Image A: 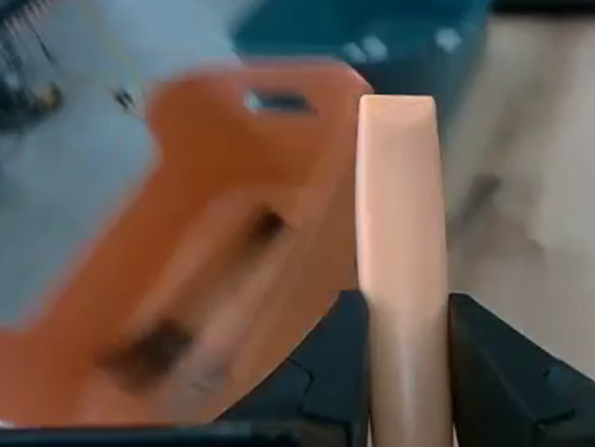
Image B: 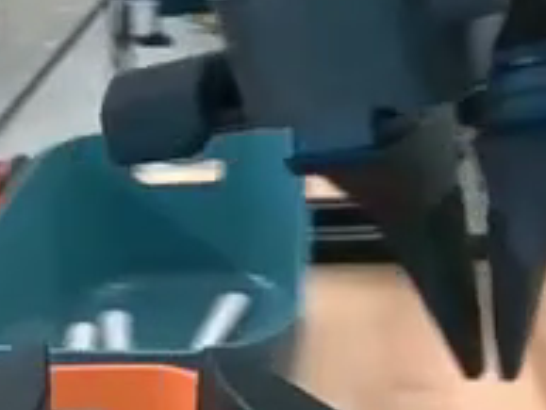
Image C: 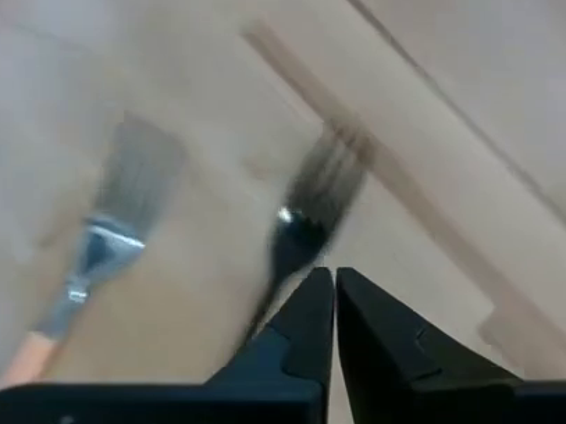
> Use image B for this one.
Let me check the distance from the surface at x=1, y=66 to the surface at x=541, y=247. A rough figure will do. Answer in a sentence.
A string stretched from the surface at x=1, y=66 to the surface at x=541, y=247 would measure 4.05 metres.
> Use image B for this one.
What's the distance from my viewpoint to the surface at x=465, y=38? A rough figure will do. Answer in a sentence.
The range from the camera to the surface at x=465, y=38 is 0.19 metres.
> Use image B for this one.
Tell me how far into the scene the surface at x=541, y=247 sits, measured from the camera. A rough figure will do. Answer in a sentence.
The surface at x=541, y=247 lies at roughly 0.25 metres from the camera.
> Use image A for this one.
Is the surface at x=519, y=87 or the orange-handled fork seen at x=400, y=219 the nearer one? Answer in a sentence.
From the camera's viewpoint, the closer of the surface at x=519, y=87 and the orange-handled fork seen at x=400, y=219 is the orange-handled fork seen at x=400, y=219.
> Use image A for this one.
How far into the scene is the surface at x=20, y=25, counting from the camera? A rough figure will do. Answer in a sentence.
The z-distance from the camera to the surface at x=20, y=25 is 3.49 metres.
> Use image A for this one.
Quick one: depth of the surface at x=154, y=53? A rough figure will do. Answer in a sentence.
The surface at x=154, y=53 sits 2.83 metres from the camera.
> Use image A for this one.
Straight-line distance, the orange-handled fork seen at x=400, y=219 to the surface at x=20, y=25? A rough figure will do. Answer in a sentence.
Going straight from the orange-handled fork seen at x=400, y=219 to the surface at x=20, y=25 covers 4.00 metres.
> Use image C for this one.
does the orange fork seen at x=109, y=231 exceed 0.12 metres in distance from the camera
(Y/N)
Y
